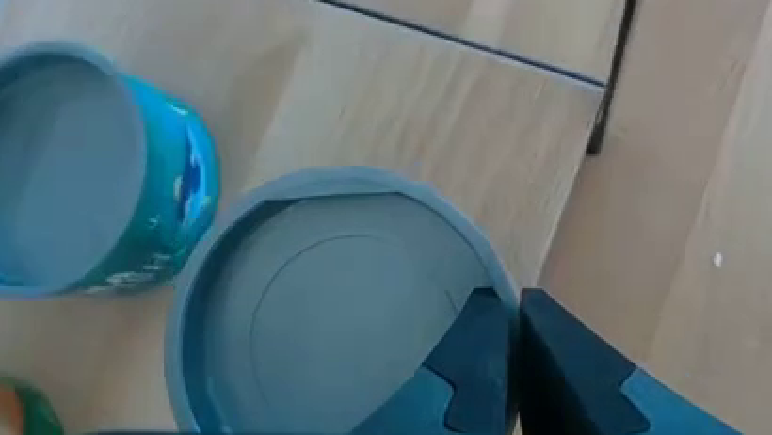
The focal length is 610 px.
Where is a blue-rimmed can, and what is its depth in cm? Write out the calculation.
Pixel: (74, 166)
Edges: (71, 46), (71, 290)
Apparent size = 290 - 46 = 244 px
Real size ~ 6.1 cm
Distance from the camera = focal length * real size / apparent size = 610 * 6.1 / 244 = 15.2 cm
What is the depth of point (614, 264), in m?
0.195
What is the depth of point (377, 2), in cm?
22.2
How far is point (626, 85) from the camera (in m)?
0.202
